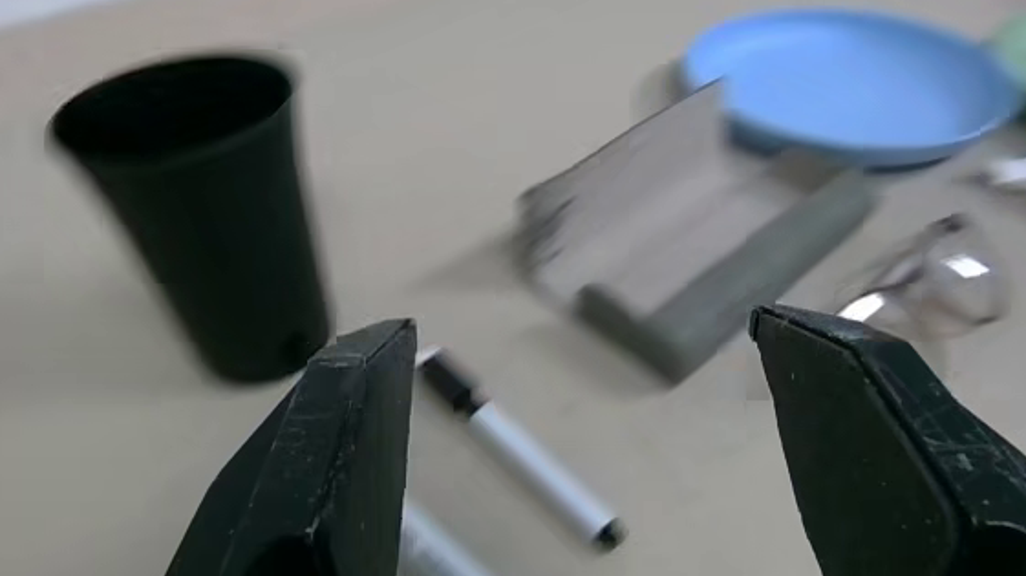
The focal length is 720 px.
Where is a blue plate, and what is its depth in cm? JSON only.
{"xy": [900, 72], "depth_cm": 44.7}
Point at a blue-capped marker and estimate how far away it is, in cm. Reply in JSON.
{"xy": [432, 556], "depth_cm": 22.3}
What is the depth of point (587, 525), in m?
0.233
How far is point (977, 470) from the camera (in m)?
0.065
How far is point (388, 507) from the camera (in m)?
0.085
